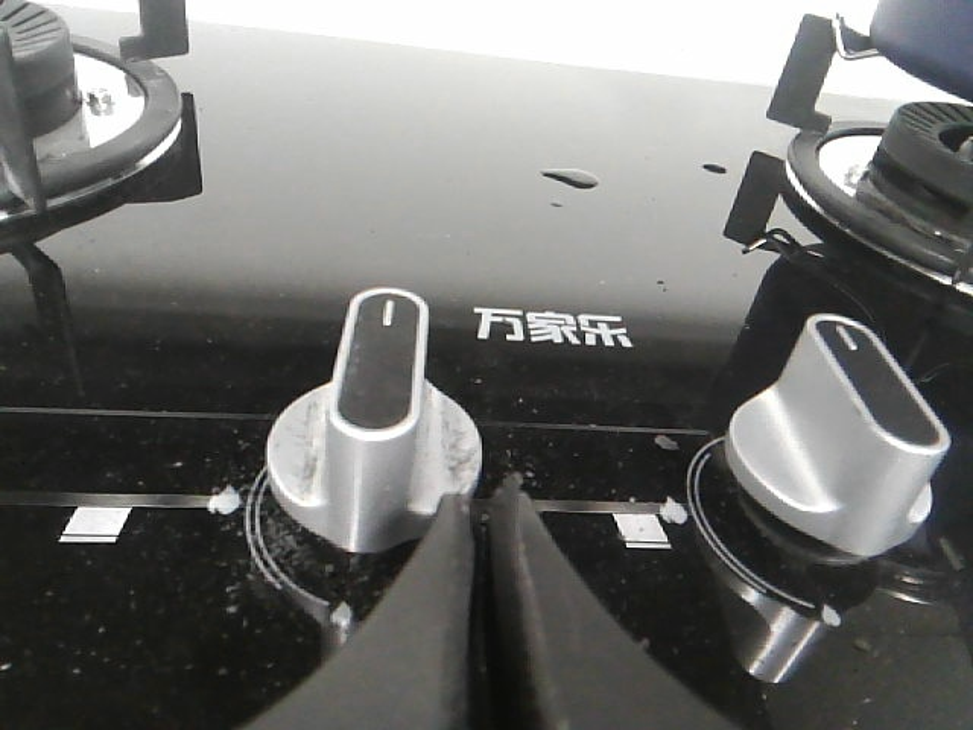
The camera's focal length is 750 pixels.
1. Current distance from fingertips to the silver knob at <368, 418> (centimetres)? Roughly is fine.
3 centimeters.
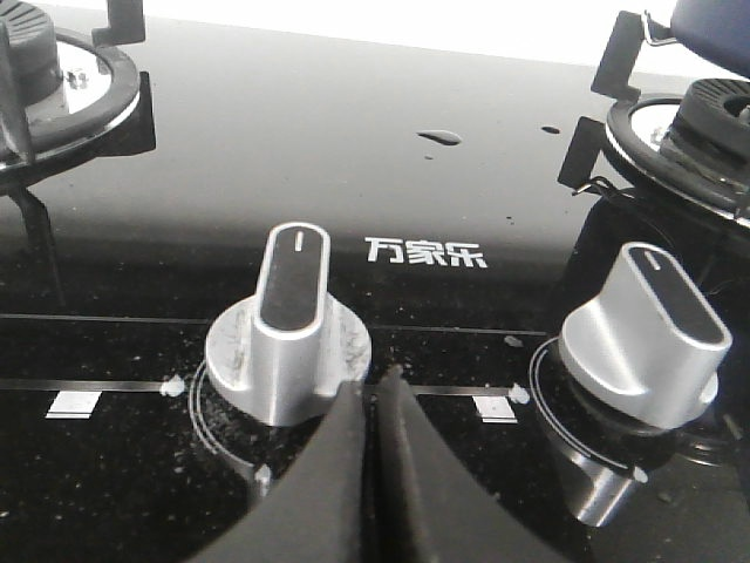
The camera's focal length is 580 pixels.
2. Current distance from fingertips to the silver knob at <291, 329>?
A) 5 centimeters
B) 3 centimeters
B
